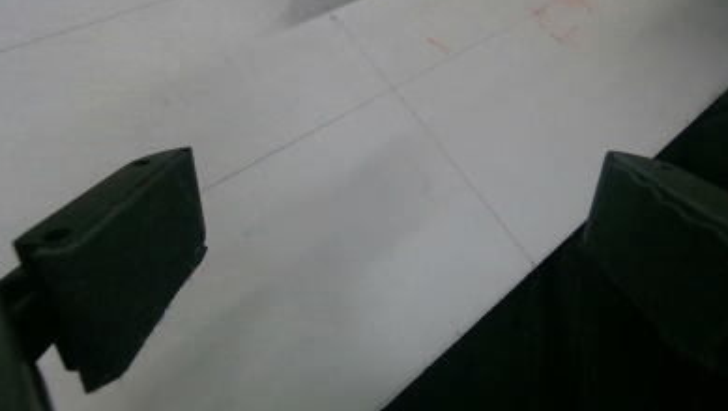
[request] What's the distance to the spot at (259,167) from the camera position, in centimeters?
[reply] about 16.9 cm
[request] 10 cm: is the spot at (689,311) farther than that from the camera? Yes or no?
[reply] no
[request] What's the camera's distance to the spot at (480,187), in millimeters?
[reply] about 191 mm
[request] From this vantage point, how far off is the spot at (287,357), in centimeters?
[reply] about 14.6 cm
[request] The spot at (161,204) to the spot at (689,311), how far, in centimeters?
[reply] about 9.2 cm
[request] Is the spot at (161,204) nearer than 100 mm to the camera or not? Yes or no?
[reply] yes
